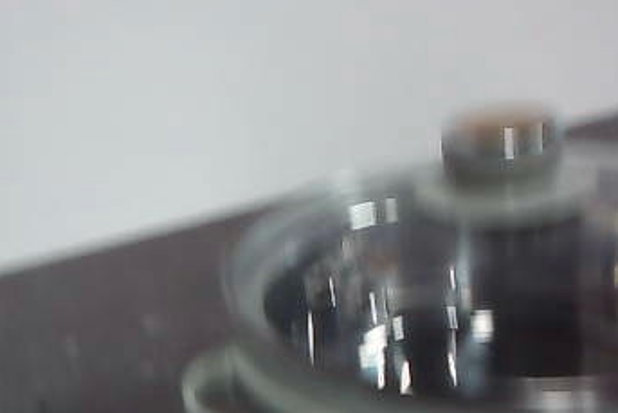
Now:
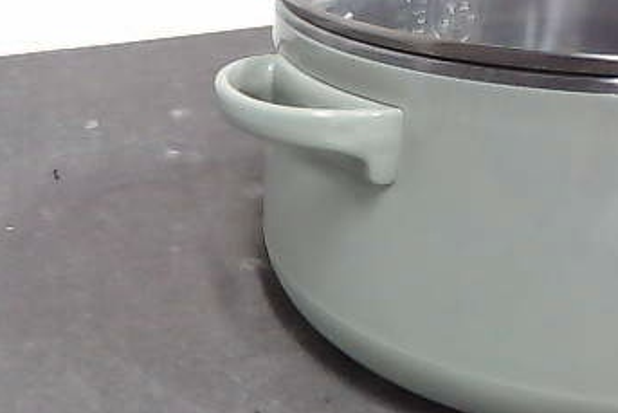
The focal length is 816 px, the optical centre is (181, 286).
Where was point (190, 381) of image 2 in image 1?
out of view
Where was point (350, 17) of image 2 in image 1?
[292, 332]
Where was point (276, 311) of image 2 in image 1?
out of view
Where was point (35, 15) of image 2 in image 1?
[6, 235]
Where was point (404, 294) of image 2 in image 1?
out of view
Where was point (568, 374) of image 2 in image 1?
out of view
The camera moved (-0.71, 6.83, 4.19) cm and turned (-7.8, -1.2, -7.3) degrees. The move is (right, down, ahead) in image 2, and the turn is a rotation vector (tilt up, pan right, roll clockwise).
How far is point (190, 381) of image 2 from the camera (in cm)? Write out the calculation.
Same point in image 1: out of view, so can't triangulate
Estimated depth: about 33.6 cm
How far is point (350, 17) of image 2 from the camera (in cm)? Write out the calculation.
Same point in image 1: (292, 332)
Lens distortion: small
With the camera's turn undone = (292, 332) rotated by (7.8, 1.2, 7.3) degrees = (310, 236)
Parallax in y = 236 - 17 = 219 px
Pixels from centre = 236 - 286 = -50 px
Depth = (focal length * move down - pixels from centre * move ahead) / parallax = (816 * 6.83 - (-50) * 4.19) / 219 = (5573.28 - (-209.5)) / 219 = 5782.78 / 219 = 26.4 cm
